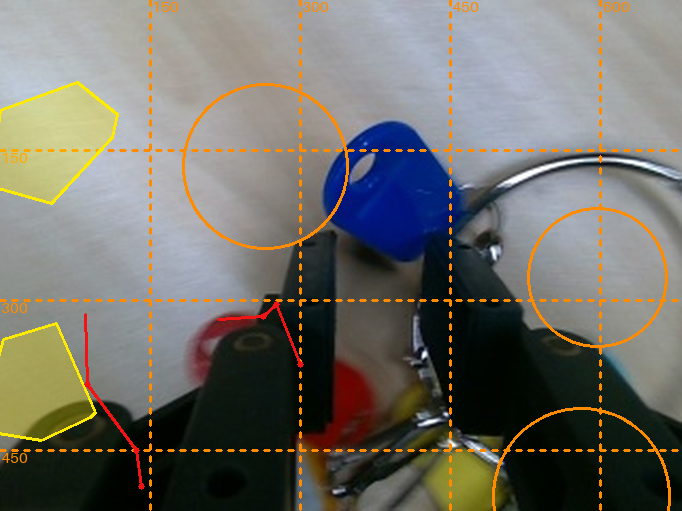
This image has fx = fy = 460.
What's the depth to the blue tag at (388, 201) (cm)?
Roughly 9.0 centimetres.
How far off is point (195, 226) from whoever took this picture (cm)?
Roughly 10.6 centimetres.
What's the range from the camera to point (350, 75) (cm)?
Roughly 10.4 centimetres.
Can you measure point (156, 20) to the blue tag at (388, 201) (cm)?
Roughly 6.3 centimetres.
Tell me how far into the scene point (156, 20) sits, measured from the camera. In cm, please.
Roughly 9.8 centimetres.
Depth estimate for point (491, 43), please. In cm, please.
Roughly 10.7 centimetres.
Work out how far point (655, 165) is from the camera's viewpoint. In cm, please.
Roughly 11.7 centimetres.
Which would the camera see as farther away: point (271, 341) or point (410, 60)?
Point (410, 60).
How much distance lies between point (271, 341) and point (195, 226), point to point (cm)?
Roughly 4.7 centimetres.
